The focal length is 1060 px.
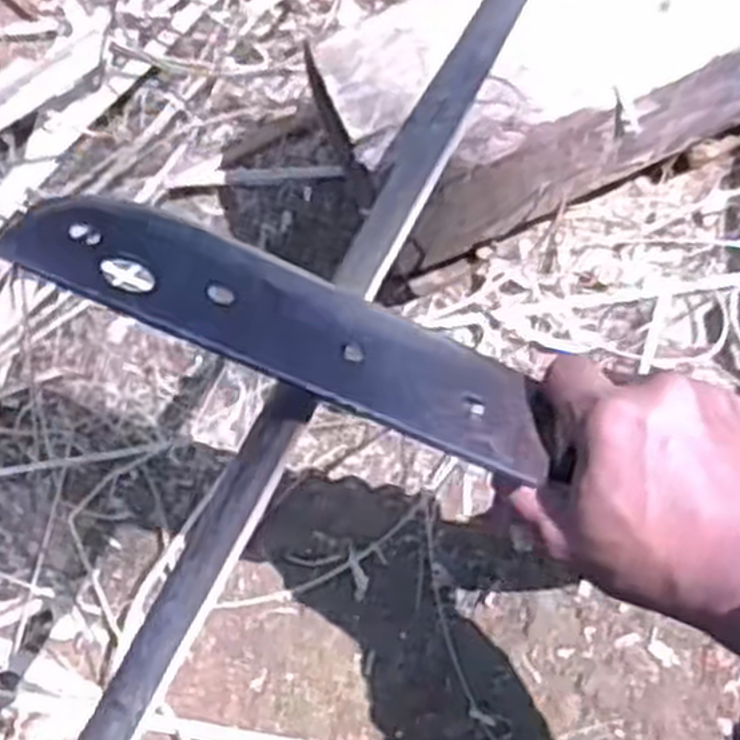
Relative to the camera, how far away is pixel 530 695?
24.02 inches

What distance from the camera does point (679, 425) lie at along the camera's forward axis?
391 mm

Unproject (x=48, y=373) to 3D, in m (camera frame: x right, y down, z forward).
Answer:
(-0.202, 0.004, 0.672)

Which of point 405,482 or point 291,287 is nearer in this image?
point 291,287

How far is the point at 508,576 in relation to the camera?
63.4cm

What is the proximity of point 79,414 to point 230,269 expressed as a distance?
293 millimetres

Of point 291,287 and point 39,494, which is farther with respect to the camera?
point 39,494

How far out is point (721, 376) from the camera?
0.670 metres

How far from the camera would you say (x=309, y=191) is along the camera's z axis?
0.706m

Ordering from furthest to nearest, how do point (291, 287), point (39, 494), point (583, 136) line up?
point (39, 494), point (583, 136), point (291, 287)

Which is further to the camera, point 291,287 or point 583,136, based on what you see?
point 583,136

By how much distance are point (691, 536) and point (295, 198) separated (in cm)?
40.5

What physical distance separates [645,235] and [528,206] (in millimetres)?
115

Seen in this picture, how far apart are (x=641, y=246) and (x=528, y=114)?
0.153m

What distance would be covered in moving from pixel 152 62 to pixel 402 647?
0.399 m

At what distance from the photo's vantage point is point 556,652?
61.9 cm

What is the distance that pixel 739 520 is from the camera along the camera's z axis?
1.246 ft

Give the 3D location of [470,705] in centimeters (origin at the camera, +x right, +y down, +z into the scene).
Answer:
(5.9, 19.8, 60.8)

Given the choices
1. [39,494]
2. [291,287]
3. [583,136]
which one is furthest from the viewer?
[39,494]

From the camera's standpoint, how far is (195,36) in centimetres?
71.3

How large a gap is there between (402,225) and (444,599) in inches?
10.00

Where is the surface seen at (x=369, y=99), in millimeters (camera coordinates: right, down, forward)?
(0, -138, 571)

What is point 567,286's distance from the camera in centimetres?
67.8
